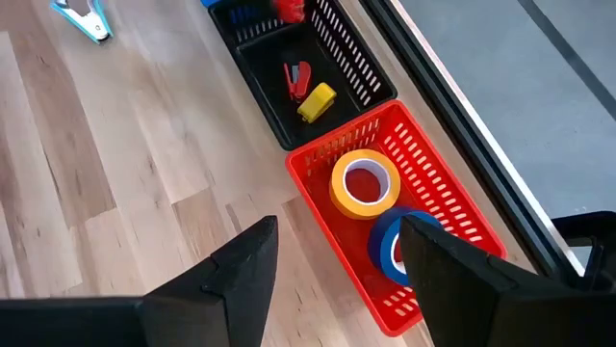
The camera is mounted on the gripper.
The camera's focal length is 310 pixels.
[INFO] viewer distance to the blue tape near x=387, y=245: 244 millimeters
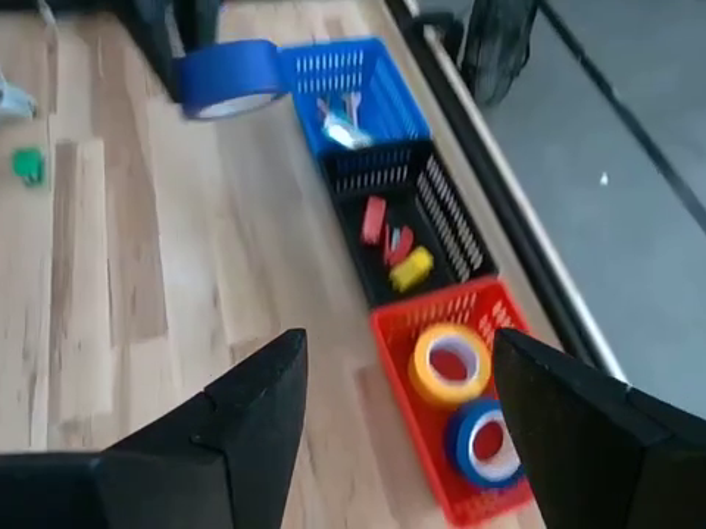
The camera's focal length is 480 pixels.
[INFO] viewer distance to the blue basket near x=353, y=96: 510 millimeters
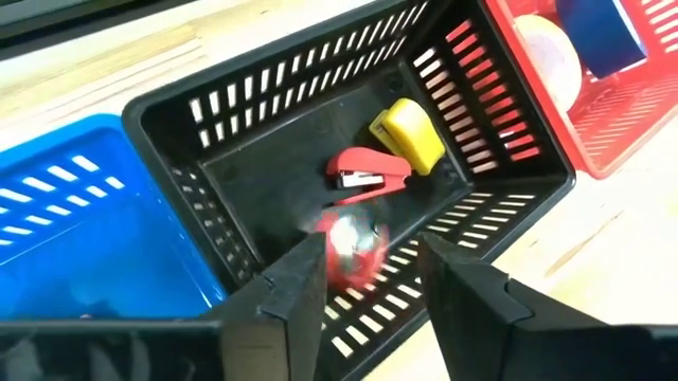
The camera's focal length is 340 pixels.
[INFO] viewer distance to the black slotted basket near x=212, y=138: 144 millimeters
